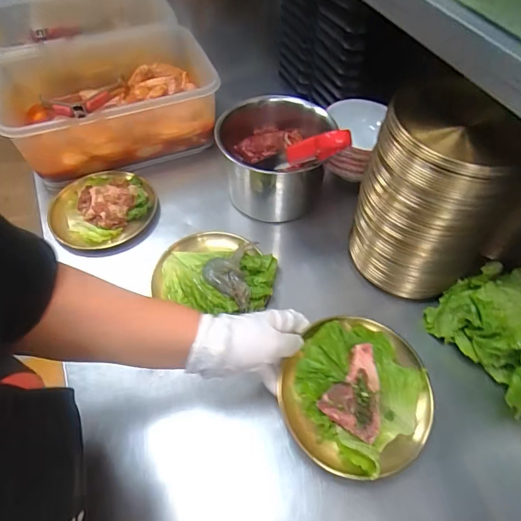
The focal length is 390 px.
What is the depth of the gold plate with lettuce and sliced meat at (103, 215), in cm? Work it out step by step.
Endpoints: (48, 210), (157, 210)
Physical size ≈ 17.3 cm
Apparent size = 157 - 48 = 109 px
Depth = focal length · physical size / apparent size = 390 · 17.3 / 109 = 61.9 cm
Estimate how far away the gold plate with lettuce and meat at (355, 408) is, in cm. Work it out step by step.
Endpoints: (355, 317), (355, 479)
Physical size ≈ 17.6 cm
Apparent size = 479 - 317 = 162 px
Depth = focal length · physical size / apparent size = 390 · 17.6 / 162 = 42.4 cm
